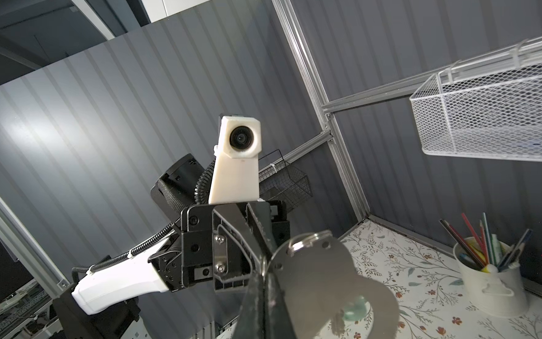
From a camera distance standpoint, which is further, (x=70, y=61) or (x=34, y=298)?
(x=34, y=298)

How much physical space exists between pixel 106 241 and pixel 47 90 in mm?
440

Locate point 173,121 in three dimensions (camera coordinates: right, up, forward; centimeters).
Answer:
(-31.9, 14.5, 66.1)

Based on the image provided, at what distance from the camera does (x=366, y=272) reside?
0.661 metres

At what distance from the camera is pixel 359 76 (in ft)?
2.029

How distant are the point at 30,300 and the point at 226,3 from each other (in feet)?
3.681

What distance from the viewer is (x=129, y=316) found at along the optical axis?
38.5 centimetres

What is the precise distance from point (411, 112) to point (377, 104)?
101 millimetres

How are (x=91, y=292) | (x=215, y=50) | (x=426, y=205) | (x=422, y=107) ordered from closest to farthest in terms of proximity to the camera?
1. (x=91, y=292)
2. (x=422, y=107)
3. (x=426, y=205)
4. (x=215, y=50)

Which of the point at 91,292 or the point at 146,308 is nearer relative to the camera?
the point at 91,292

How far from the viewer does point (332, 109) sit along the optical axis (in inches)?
30.18

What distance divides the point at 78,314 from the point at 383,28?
0.797m

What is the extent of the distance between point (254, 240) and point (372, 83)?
1.995ft

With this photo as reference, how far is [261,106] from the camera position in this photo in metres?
0.746

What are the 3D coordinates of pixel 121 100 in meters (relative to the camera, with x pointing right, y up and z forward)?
(-0.455, 0.197, 0.610)

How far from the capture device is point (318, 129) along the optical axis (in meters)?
0.830

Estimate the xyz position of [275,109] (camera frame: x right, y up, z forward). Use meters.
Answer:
(0.015, 0.207, 0.764)

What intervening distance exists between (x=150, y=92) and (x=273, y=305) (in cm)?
72.6

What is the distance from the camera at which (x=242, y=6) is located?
694 mm

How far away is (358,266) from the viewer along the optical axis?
0.697 m

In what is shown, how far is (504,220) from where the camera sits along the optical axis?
0.470m

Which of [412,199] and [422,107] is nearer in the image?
[422,107]

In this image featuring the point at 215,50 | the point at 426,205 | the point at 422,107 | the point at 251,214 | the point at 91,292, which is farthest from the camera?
the point at 215,50
